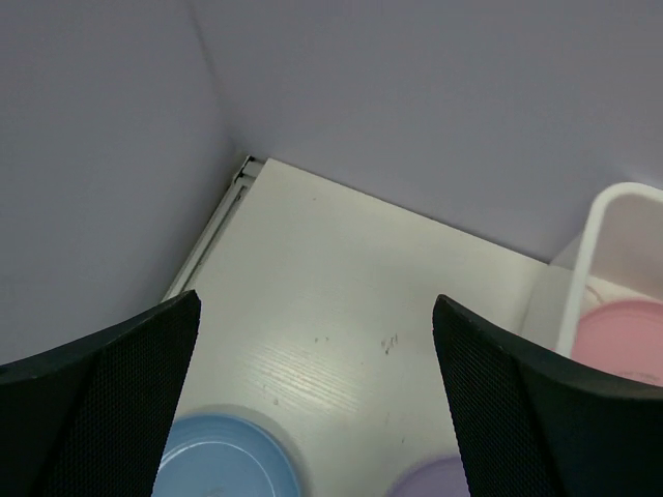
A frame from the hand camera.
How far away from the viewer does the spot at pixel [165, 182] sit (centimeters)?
45.8
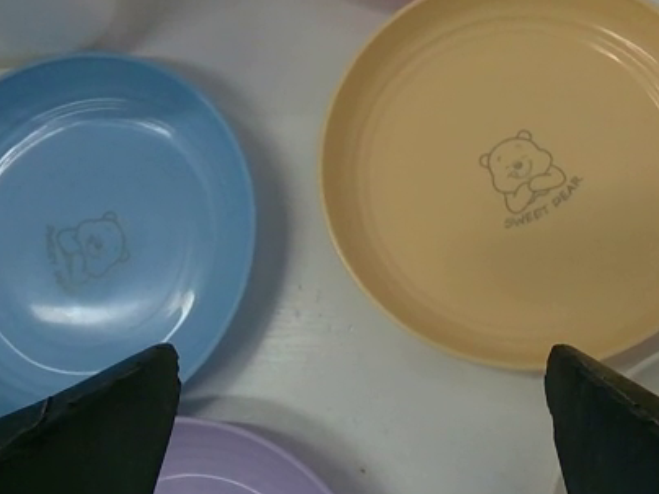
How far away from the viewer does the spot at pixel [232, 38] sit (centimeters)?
36.8
